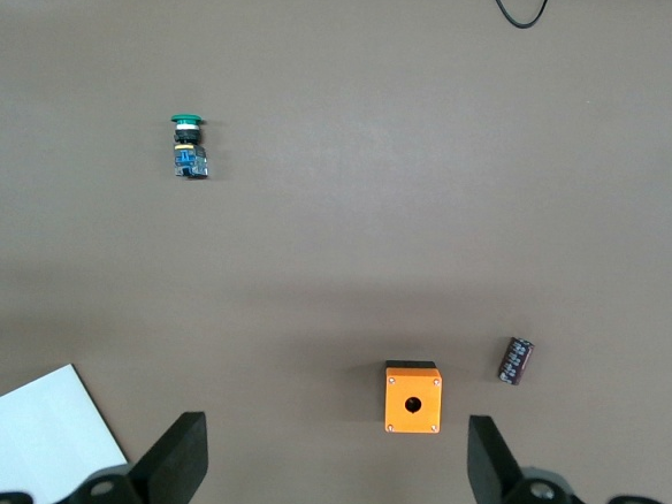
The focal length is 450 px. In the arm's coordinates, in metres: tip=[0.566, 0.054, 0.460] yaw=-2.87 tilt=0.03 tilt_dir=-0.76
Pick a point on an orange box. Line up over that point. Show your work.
Orange box: at (412, 382)
Where the gripper would land: (365, 276)
Error right in the picture ≈ 0.060 m
Error up in the picture ≈ -0.135 m
Picture right, in the arm's axes = (cos(yaw), sin(yaw)) = (cos(-2.87), sin(-2.87)) = (-0.963, -0.268)
Picture up, in the arm's axes = (-sin(yaw), cos(yaw)) = (0.268, -0.963)
Move = error right * picture right + error up * picture up = 0.060 * (-0.963, -0.268) + (-0.135) * (0.268, -0.963) = (-0.094, 0.114) m
Target = tip + move = (0.566, 0.054) + (-0.094, 0.114) = (0.472, 0.168) m
Length of the move = sqrt((-0.094)^2 + 0.114^2) = 0.148 m
Lined up before moving (within 0.02 m)? 0.148 >= 0.02, so no
